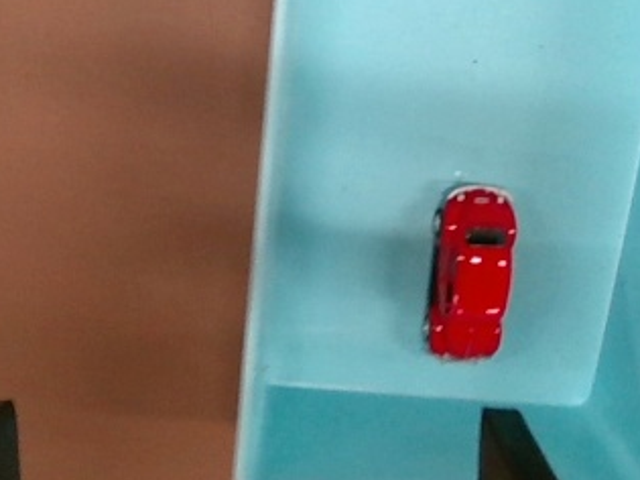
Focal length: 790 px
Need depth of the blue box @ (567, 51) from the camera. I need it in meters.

0.464 meters

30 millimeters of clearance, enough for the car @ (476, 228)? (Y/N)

N

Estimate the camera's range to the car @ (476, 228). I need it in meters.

0.446 meters

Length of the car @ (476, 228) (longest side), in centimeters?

10.1 centimeters

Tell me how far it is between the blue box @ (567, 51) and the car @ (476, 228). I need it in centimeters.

11.9 centimeters

